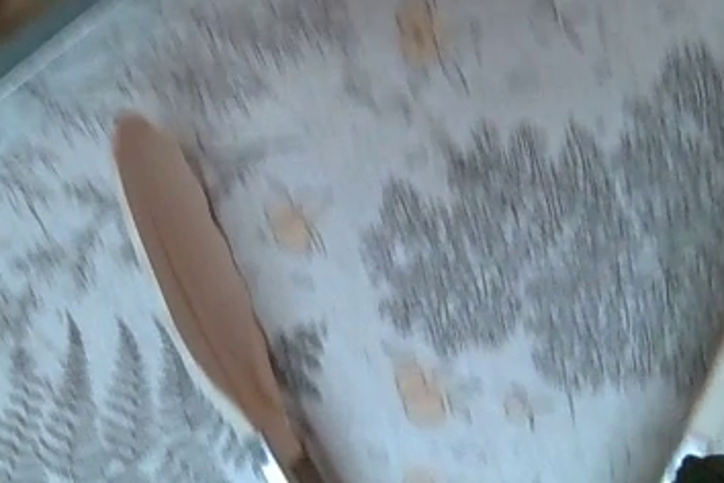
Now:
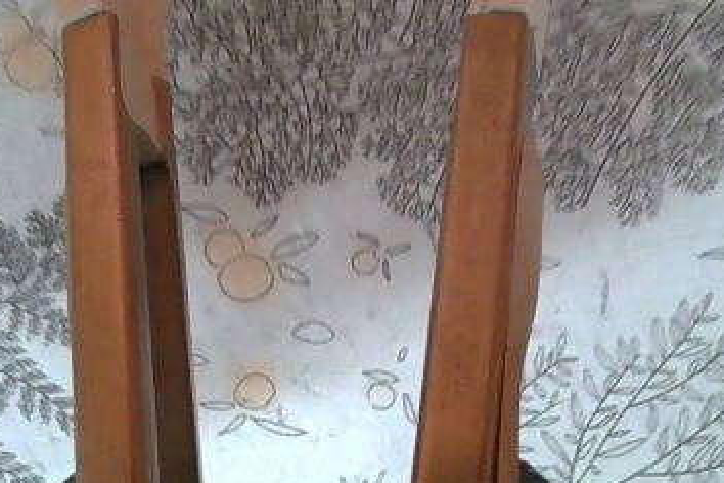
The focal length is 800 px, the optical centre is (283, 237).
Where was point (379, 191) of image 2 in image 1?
[532, 359]
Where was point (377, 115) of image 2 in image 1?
[537, 304]
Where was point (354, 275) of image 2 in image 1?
[506, 419]
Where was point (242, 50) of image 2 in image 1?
[442, 244]
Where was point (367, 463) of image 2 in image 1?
out of view
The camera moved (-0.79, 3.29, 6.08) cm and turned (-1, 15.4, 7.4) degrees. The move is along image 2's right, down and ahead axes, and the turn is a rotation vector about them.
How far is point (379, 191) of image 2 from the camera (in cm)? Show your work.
Same point in image 1: (532, 359)
Lens distortion: small
Corrected for the turn = (532, 359) rotated by (1, -15.4, -7.4) degrees = (322, 321)
Shift in y = 321 - 191 = 130 px
Pixels from centre = 321 - 237 = 84 px
Depth = (focal length * move down - pixels from centre * move ahead) / shift = (800 * 3.29 - 84 * 6.08) / 130 = (2632 - 510.72) / 130 = 2121.28 / 130 = 16.3 cm
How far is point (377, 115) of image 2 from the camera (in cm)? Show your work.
Same point in image 1: (537, 304)
Lens distortion: small
Corrected for the turn = (537, 304) rotated by (1, -15.4, -7.4) degrees = (320, 269)
Shift in y = 269 - 115 = 154 px
Pixels from centre = 269 - 237 = 32 px
Depth = (focal length * move down - pixels from centre * move ahead) / shift = (800 * 3.29 - 32 * 6.08) / 154 = (2632 - 194.56) / 154 = 2437.44 / 154 = 15.8 cm
